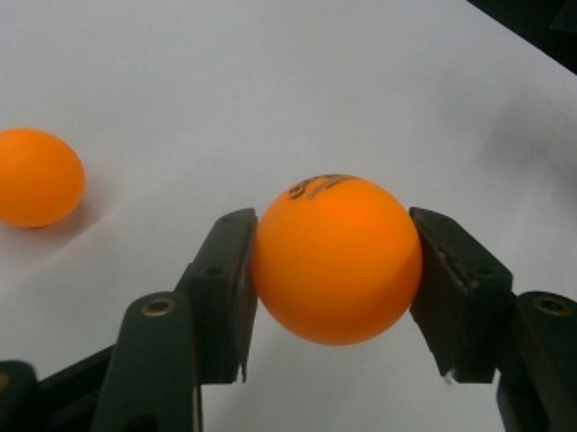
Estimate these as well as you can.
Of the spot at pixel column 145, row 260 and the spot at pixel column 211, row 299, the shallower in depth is the spot at pixel column 211, row 299.
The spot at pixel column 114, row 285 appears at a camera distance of 0.169 metres.
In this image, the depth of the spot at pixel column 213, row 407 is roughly 0.156 metres.
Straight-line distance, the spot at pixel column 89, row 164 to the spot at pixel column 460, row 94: 0.290 metres.
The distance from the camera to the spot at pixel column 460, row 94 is 0.329 metres.
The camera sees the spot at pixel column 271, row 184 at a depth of 0.221 metres.
